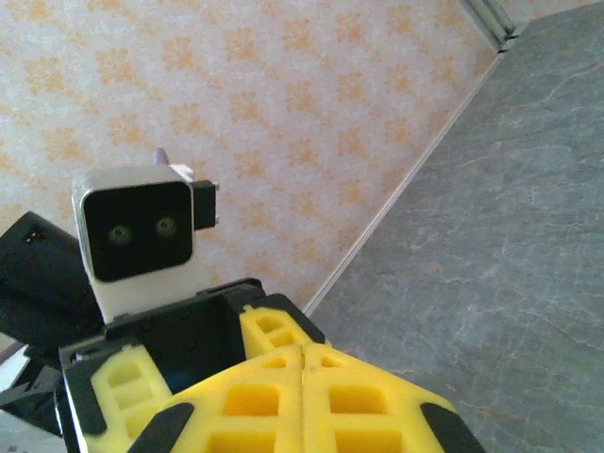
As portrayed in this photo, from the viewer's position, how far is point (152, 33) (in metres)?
0.541

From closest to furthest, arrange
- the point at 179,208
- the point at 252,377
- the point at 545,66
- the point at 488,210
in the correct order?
the point at 252,377, the point at 179,208, the point at 488,210, the point at 545,66

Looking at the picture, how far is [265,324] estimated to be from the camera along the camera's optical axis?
6.40 inches

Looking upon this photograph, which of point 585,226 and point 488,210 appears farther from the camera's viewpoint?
point 488,210

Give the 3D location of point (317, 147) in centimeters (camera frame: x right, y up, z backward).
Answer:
(2.1, 13.6, -66.3)

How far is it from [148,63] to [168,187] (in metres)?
0.492

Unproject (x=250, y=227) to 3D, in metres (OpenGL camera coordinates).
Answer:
(-0.101, -0.008, -0.672)

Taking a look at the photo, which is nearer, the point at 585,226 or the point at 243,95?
the point at 585,226

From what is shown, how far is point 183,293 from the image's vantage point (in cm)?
17.4

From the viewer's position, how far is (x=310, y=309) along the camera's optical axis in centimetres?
64.8

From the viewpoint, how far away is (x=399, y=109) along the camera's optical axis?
68.4 cm

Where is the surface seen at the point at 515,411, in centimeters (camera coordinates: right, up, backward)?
(17.9, -16.1, -31.1)

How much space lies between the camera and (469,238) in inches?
17.90

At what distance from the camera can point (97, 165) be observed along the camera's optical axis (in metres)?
0.571

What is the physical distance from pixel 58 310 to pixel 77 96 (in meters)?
0.451

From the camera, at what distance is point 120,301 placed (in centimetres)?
16.0

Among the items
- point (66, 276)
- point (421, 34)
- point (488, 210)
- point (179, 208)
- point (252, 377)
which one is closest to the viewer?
point (252, 377)

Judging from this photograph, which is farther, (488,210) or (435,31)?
(435,31)

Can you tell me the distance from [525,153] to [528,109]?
0.080 m

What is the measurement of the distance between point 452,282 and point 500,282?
0.196ft

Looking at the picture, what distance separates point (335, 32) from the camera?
61.4 centimetres

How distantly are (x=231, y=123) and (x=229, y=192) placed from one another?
4.65 inches

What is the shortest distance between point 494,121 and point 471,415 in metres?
0.404
